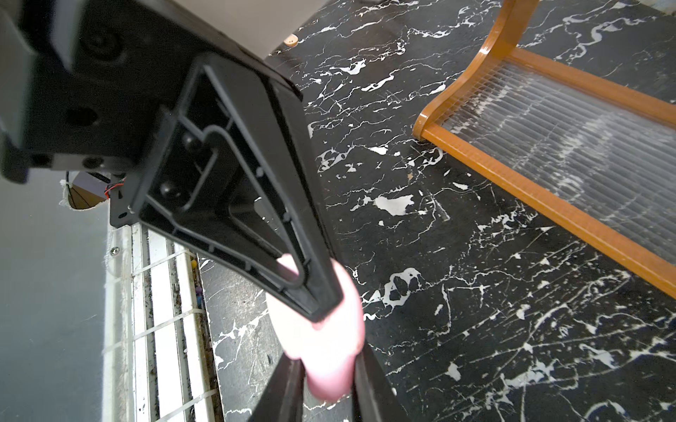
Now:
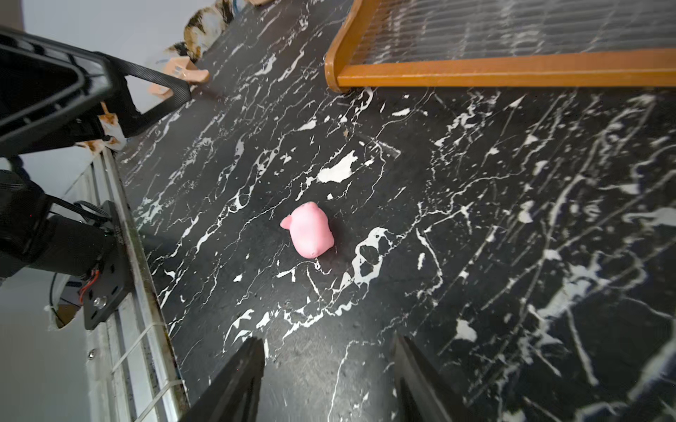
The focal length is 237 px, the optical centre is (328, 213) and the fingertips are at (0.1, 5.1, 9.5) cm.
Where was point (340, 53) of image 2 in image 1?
[435, 112]
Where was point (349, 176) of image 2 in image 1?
[403, 214]
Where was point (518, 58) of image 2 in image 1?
[561, 202]
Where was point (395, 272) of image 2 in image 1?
[417, 309]
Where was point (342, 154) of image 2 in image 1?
[401, 193]
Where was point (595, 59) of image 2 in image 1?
[610, 235]
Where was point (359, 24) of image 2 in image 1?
[457, 93]
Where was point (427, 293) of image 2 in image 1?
[435, 334]
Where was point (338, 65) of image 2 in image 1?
[429, 120]
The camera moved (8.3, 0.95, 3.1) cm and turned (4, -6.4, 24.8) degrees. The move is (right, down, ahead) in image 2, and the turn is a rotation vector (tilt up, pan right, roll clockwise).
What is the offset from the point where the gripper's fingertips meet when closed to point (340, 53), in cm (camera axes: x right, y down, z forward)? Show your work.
In image 1: (435, 112)
Lens distortion: small
With the camera's turn undone = (435, 112) rotated by (-4, 6.4, -24.8) degrees = (413, 85)
Disparity in x = 413 - 340 = 73 px
Pixels from centre = 413 - 328 = 85 px
Depth = (focal length × move right - pixels from centre × move ahead) / disparity = (237 × 8.3 - 85 × 3.1) / 73 = (1967.1 - 263.5) / 73 = 1703.6 / 73 = 23.3 cm
Right of the camera ≈ 1.3 cm
Down from the camera ≈ -14.7 cm
Offset = (right, down, depth) - fingertips = (1.3, -14.7, 23.3) - (0.1, 5.1, 9.5) = (1.2, -19.8, 13.8) cm
Between the fingers? no
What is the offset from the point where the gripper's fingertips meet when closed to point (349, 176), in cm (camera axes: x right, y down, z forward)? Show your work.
In image 1: (403, 214)
Lens distortion: small
With the camera's turn undone = (403, 214) rotated by (-4, 6.4, -24.8) degrees = (429, 192)
Disparity in x = 429 - 349 = 80 px
Pixels from centre = 429 - 328 = 101 px
Depth = (focal length × move right - pixels from centre × move ahead) / disparity = (237 × 8.3 - 101 × 3.1) / 80 = (1967.1 - 313.1) / 80 = 1654 / 80 = 20.7 cm
Right of the camera ≈ 1.9 cm
Down from the camera ≈ -3.1 cm
Offset = (right, down, depth) - fingertips = (1.9, -3.1, 20.7) - (0.1, 5.1, 9.5) = (1.8, -8.2, 11.2) cm
Between the fingers? no
